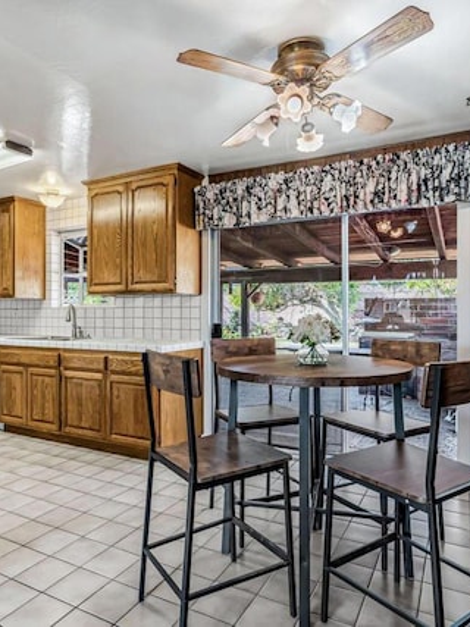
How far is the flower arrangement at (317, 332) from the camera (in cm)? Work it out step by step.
Opposite edges: (289, 337), (339, 329)
Physical size ~ 23.1 cm
Size in the image = sqrt((339 - 289)**2 + (337 - 329)**2) = 51 px
Focal length ~ 450 px
Depth = focal length * physical size / size in the image = 450 * 23.1 / 51 = 203.8 cm
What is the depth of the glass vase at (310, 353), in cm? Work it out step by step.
Opposite edges: (295, 354), (328, 354)
Physical size ~ 15.6 cm
Size in the image = 328 - 295 = 33 px
Depth = focal length * physical size / size in the image = 450 * 15.6 / 33 = 212.7 cm
